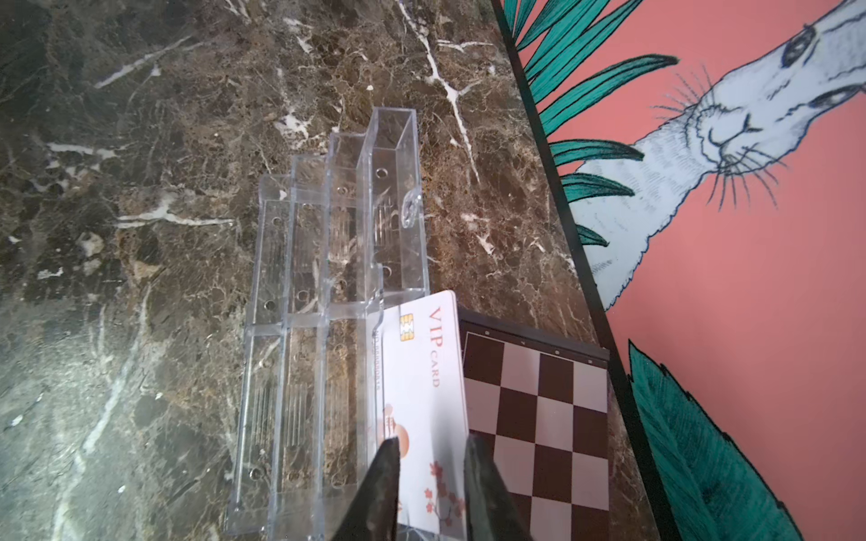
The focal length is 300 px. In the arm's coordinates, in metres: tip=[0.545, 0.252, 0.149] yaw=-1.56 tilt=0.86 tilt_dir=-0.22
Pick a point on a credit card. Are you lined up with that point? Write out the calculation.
Credit card: pixel (422, 365)
Spot straight below the gripper: (404, 442)
Error right in the image ≈ 0.006 m
Error up in the image ≈ 0.029 m
Image right, in the arm's axes = (cos(yaw), sin(yaw)) = (cos(-1.56), sin(-1.56)) = (0.011, -1.000)
Image up, in the arm's axes = (-sin(yaw), cos(yaw)) = (1.000, 0.011)
Move = error right * image right + error up * image up = 0.006 * (0.011, -1.000) + 0.029 * (1.000, 0.011) = (0.029, -0.006) m
Target = tip + move = (0.545, 0.252) + (0.029, -0.006) = (0.574, 0.246) m
Distance to move = sqrt(0.029^2 + (-0.006)^2) = 0.030 m
Lined up (within 0.02 m)? 0.030 >= 0.02, so no
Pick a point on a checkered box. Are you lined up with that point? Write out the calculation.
Checkered box: pixel (533, 422)
Spot straight below the gripper: (404, 442)
Error right in the image ≈ 0.096 m
Error up in the image ≈ 0.004 m
Image right, in the arm's axes = (cos(yaw), sin(yaw)) = (cos(-1.56), sin(-1.56)) = (0.011, -1.000)
Image up, in the arm's axes = (-sin(yaw), cos(yaw)) = (1.000, 0.011)
Move = error right * image right + error up * image up = 0.096 * (0.011, -1.000) + 0.004 * (1.000, 0.011) = (0.005, -0.096) m
Target = tip + move = (0.545, 0.252) + (0.005, -0.096) = (0.550, 0.156) m
Distance to move = sqrt(0.005^2 + (-0.096)^2) = 0.096 m
Lined up (within 0.02 m)? 0.096 >= 0.02, so no
